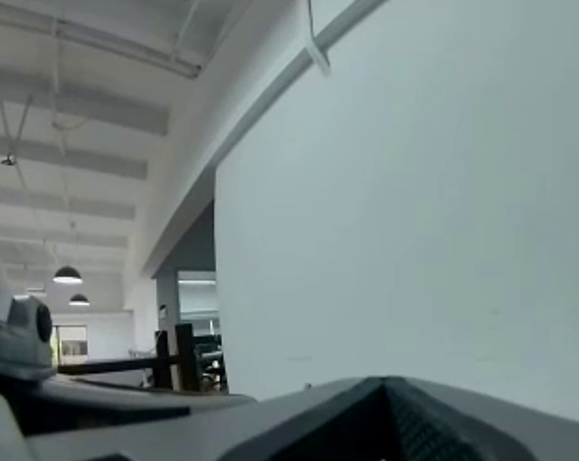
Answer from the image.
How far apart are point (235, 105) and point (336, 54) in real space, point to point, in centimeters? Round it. 76 centimeters
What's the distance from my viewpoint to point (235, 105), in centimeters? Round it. 155 centimeters
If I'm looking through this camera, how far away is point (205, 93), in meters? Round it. 2.19 meters
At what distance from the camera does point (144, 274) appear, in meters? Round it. 4.42 meters
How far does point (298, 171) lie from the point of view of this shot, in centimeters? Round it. 101 centimeters
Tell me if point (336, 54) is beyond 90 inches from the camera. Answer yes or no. no
